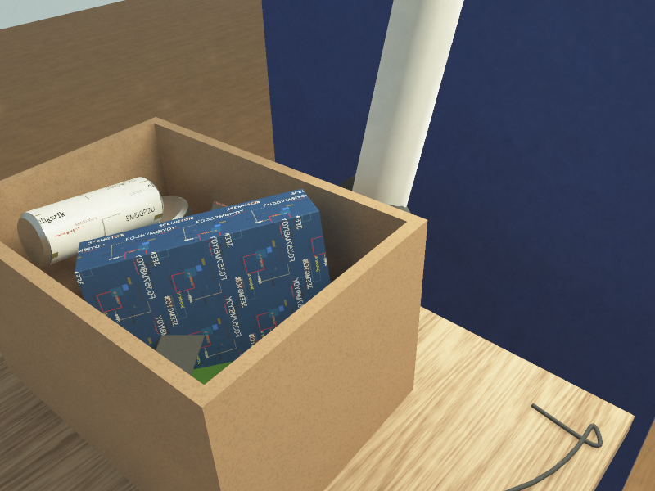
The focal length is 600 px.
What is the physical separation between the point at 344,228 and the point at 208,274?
140 millimetres

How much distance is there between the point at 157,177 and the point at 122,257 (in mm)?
264

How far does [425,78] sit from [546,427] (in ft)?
1.206

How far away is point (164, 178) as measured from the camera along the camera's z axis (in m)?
0.754

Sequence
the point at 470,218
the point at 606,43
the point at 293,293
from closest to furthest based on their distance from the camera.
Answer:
the point at 293,293, the point at 606,43, the point at 470,218

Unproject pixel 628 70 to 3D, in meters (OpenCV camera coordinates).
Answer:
(0.300, -0.175, 0.600)

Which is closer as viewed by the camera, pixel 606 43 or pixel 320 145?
pixel 606 43

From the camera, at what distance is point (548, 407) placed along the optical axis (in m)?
0.630

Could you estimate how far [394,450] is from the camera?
0.592 metres

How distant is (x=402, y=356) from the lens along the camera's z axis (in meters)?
0.594

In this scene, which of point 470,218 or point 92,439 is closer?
point 92,439

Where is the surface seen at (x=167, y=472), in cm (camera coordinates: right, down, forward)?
(-12.7, 18.0, 47.7)

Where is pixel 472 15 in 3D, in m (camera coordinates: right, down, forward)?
(0.165, -0.263, 0.685)

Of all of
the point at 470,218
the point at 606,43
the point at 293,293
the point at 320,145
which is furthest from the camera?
the point at 320,145

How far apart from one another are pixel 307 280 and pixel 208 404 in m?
0.206

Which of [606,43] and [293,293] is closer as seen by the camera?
[293,293]

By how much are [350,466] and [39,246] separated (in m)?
0.355

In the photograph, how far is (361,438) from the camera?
0.585 m

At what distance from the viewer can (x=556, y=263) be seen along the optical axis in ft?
2.492

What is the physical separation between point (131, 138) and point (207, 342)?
0.281 meters

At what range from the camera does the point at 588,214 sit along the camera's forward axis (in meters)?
0.700

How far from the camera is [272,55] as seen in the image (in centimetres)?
93.7

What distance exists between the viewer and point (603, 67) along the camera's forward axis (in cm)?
61.5
